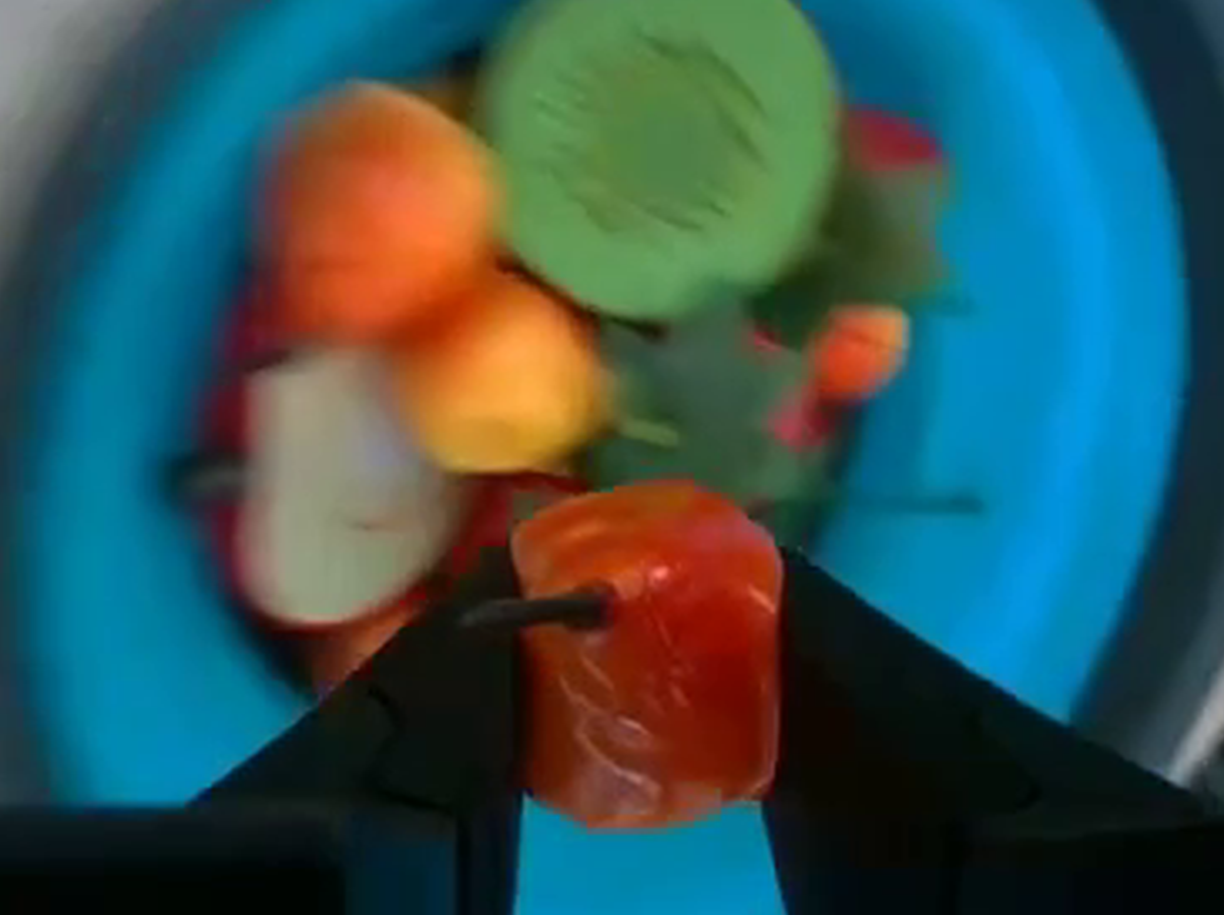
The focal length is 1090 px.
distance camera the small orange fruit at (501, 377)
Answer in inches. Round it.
6 inches
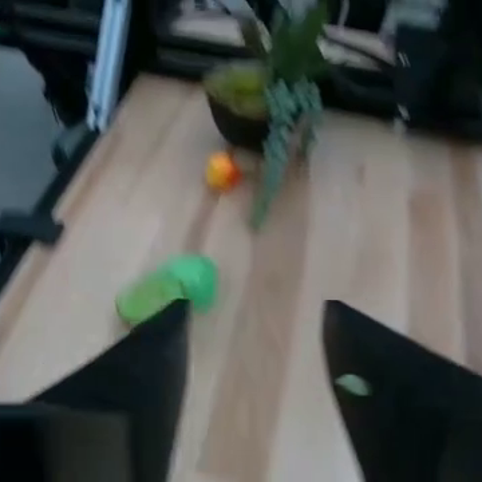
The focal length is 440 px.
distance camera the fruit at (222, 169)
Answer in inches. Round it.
16 inches
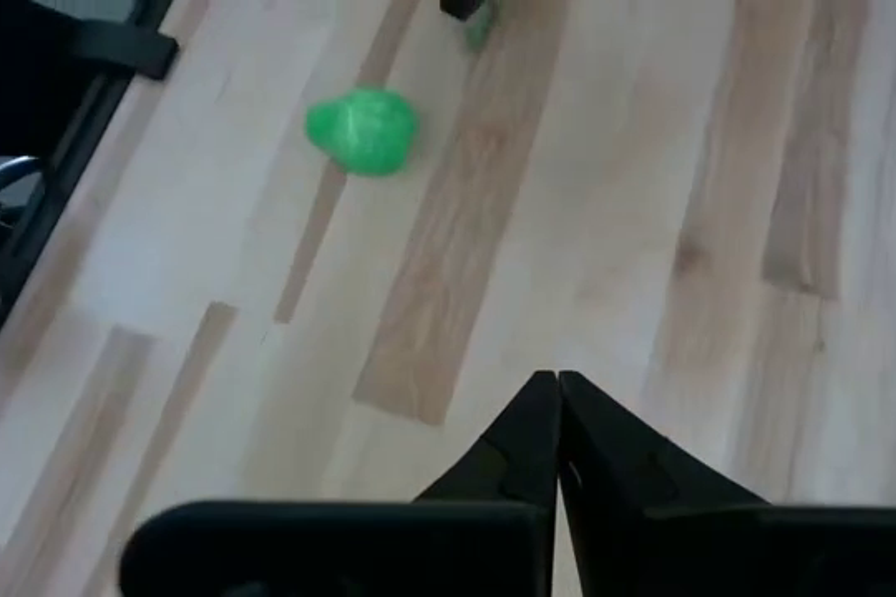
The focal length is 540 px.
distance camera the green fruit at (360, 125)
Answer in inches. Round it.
11 inches
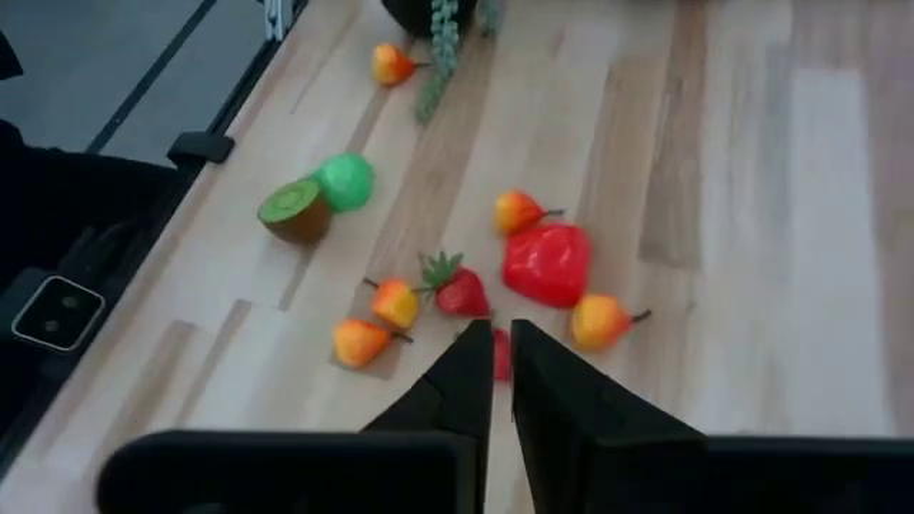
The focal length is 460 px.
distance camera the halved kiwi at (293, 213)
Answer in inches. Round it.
12 inches
